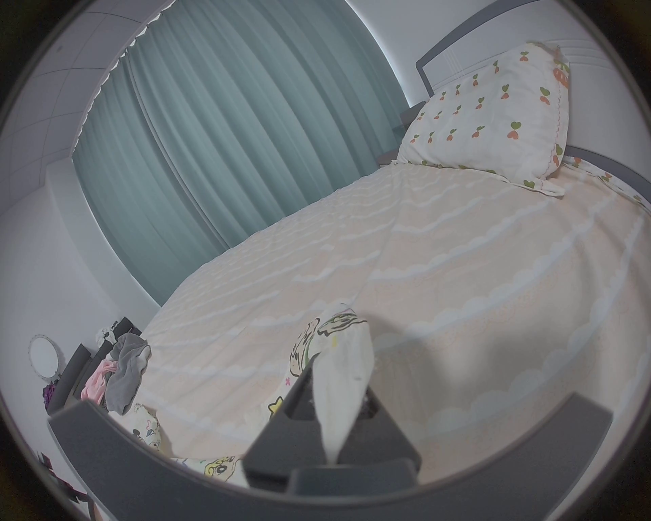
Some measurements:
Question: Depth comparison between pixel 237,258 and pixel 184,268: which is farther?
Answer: pixel 184,268

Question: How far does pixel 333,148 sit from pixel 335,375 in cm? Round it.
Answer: about 125 centimeters

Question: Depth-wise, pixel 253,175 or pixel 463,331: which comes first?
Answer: pixel 463,331

